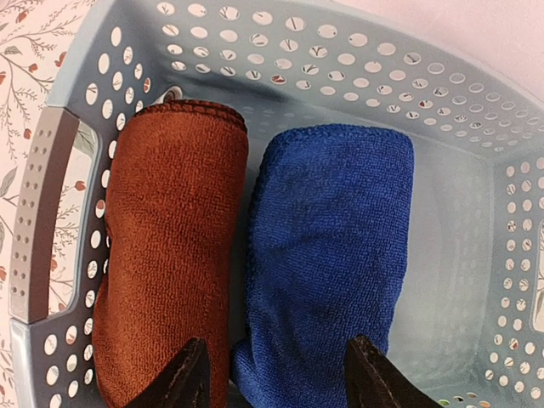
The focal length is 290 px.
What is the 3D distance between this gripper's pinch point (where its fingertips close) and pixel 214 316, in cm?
3.2

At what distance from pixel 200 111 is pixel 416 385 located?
22.4cm

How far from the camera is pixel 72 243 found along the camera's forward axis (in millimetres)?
153

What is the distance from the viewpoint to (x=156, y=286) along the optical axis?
0.102 meters

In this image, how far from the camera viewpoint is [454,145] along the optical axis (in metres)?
0.188

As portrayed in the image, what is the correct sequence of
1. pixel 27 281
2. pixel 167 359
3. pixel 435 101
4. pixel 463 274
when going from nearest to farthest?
pixel 27 281, pixel 167 359, pixel 435 101, pixel 463 274

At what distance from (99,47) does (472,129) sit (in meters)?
0.220

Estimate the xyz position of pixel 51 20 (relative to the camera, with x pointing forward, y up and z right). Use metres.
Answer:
(0.169, 0.161, -0.198)

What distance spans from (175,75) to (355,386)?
182 mm

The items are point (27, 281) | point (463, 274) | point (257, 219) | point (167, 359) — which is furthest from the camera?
point (463, 274)

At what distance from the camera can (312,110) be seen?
0.178 meters

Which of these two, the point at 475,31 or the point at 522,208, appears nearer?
the point at 522,208

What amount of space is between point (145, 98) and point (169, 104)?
0.040m

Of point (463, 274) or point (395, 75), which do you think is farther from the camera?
point (463, 274)

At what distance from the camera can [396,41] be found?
110mm

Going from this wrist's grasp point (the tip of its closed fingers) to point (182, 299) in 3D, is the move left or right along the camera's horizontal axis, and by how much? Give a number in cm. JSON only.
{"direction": "left", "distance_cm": 3.7}

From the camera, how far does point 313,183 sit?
0.369ft

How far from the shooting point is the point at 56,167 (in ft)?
0.271

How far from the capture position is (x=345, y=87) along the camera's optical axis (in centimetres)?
15.4

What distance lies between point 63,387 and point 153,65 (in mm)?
167

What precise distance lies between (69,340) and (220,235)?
0.085 meters

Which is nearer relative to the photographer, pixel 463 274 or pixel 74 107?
pixel 74 107

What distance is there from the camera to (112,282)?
0.105m

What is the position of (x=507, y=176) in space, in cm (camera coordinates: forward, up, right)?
(18.0, 2.0, 18.8)

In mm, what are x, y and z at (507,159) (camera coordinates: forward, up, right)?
(180, 34, 189)

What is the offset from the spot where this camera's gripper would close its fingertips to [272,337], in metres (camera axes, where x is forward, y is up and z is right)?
(0.015, -0.002, -0.002)

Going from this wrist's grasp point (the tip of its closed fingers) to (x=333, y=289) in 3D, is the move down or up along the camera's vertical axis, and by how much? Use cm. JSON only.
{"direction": "up", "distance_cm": 1.9}
